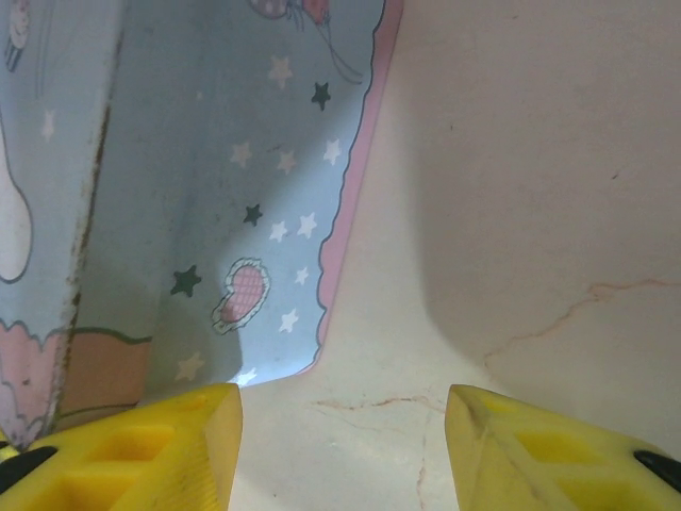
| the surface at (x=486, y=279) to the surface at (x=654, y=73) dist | 5 cm. |
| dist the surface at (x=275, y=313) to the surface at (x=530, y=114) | 8 cm. |
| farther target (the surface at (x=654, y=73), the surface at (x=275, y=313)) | The surface at (x=275, y=313). |
